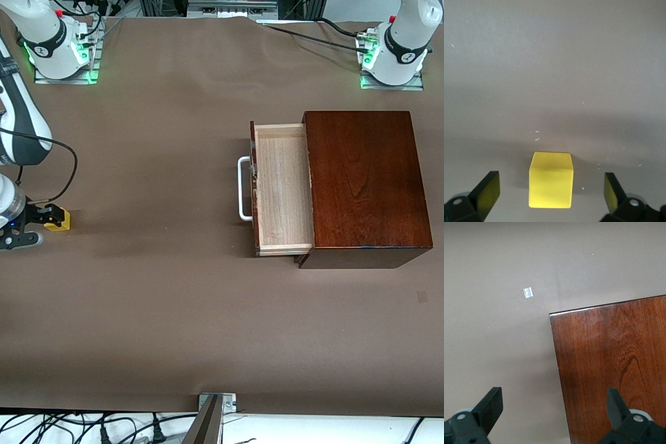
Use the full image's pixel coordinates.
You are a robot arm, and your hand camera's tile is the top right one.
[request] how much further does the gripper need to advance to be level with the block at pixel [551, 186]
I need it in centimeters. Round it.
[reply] about 3 centimeters
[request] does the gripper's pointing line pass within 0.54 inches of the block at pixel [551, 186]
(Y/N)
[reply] N
